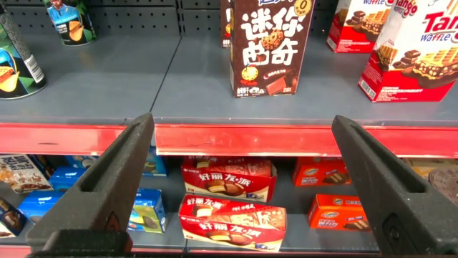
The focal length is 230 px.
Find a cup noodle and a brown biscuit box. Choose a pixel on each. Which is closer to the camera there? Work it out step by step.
Cup noodle: at (409, 74), depth: about 28.7 cm
Brown biscuit box: at (269, 22), depth: about 26.0 cm
Comparison: 26.0 < 28.7
Closer: brown biscuit box
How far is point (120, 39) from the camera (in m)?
0.487
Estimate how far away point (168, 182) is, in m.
0.670
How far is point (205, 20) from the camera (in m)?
0.493
